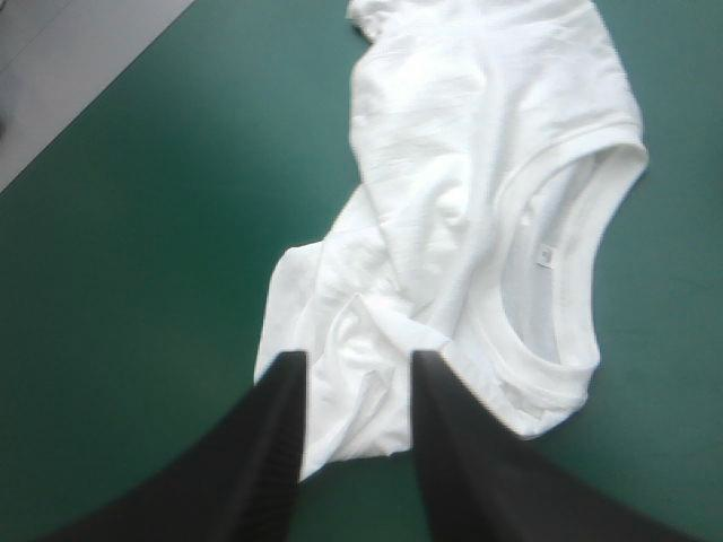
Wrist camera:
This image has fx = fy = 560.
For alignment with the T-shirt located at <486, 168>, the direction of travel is right.
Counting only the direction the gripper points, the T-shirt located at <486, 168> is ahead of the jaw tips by 0.308m.
